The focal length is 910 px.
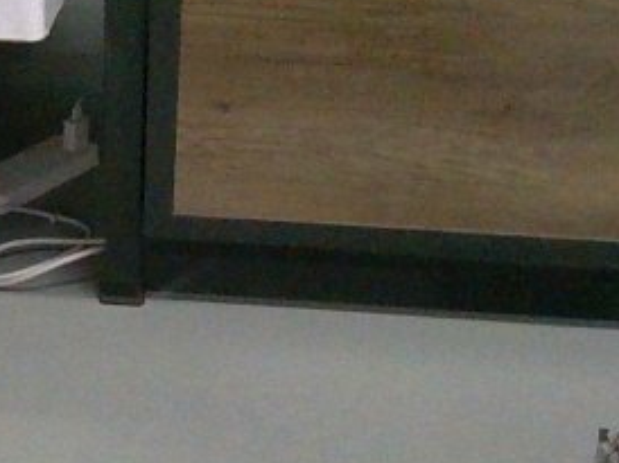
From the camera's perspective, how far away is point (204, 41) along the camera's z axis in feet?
2.917

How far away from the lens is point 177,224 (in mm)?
984

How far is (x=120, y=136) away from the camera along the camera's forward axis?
924mm

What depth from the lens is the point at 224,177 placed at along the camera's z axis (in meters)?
0.966

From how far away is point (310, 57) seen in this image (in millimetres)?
907

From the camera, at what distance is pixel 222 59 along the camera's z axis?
0.901m

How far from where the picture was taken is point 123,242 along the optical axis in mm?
987

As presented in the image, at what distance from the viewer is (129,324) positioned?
3.280 feet

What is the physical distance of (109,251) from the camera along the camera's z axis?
3.238ft
